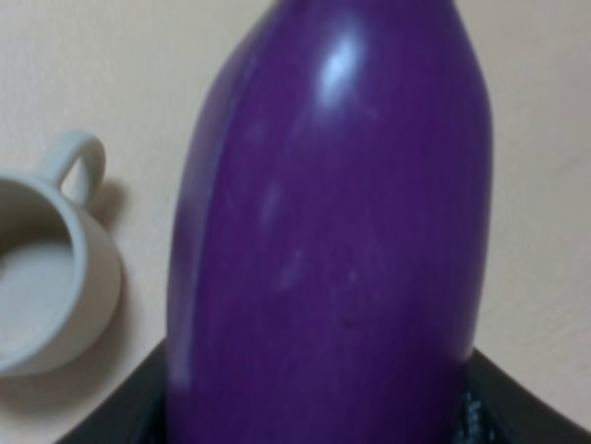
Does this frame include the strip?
nope

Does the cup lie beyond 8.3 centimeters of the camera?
yep

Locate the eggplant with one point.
(332, 232)

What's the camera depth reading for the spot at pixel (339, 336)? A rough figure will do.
7 centimeters

